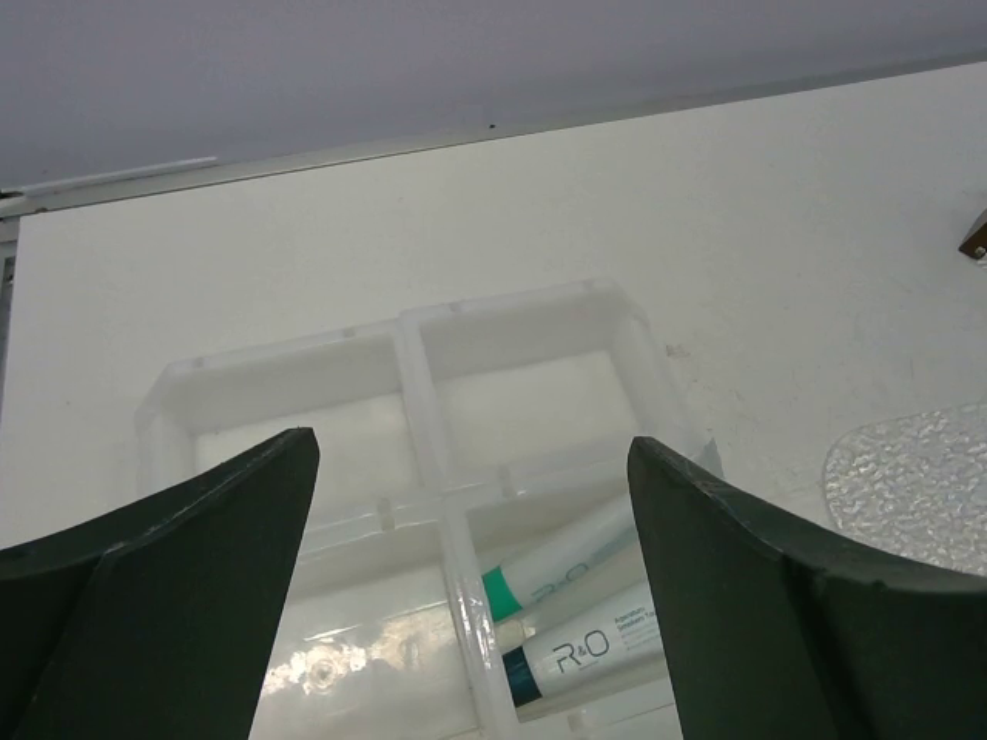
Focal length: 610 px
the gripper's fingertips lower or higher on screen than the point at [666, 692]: higher
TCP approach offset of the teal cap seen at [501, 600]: 3.8 cm
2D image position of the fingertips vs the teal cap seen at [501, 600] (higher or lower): higher
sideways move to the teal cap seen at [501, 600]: right by 1.1 cm
